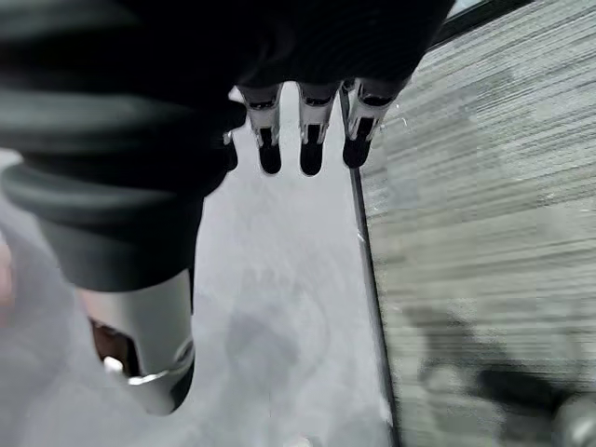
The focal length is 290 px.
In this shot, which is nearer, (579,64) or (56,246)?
(56,246)

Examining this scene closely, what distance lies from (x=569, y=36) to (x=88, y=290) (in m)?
0.861

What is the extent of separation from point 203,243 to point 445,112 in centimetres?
62.5

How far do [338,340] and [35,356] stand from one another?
42.3 centimetres

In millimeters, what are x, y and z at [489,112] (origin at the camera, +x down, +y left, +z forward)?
(-259, -424, 601)

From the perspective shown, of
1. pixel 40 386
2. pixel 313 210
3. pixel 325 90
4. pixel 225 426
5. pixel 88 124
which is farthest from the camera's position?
pixel 313 210

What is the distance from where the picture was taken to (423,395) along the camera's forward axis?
1.994ft

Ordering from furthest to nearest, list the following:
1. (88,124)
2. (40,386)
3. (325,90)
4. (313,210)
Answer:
(313,210)
(40,386)
(325,90)
(88,124)

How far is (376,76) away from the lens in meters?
0.093

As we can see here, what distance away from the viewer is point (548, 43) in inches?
21.97

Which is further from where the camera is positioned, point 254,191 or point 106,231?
point 254,191

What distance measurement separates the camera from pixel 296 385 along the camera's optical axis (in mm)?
408

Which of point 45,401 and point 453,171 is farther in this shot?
point 453,171

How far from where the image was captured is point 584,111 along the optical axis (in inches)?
20.26

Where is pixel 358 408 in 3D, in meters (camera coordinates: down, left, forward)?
(0.313, -0.137, 0.536)

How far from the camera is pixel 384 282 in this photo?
67.6 cm

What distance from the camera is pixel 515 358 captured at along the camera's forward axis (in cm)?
53.4

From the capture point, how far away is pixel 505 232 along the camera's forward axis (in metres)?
0.568

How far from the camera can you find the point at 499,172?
1.907ft

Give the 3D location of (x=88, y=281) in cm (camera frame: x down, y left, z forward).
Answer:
(1.0, 4.4, 6.6)

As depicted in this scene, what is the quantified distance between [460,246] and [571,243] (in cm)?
17.1

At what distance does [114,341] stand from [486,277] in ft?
2.203

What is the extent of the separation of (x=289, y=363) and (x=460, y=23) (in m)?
0.805
